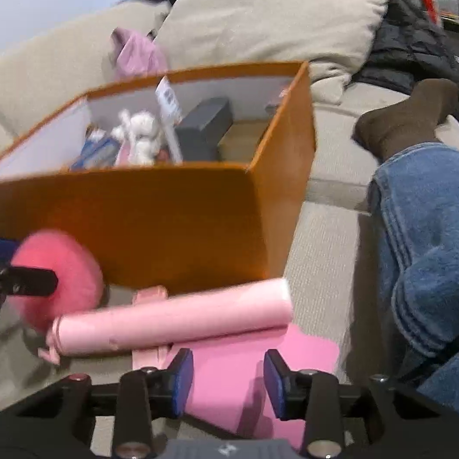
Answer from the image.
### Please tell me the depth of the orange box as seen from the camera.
~17.2 centimeters

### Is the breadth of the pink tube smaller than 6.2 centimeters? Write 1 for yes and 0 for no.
1

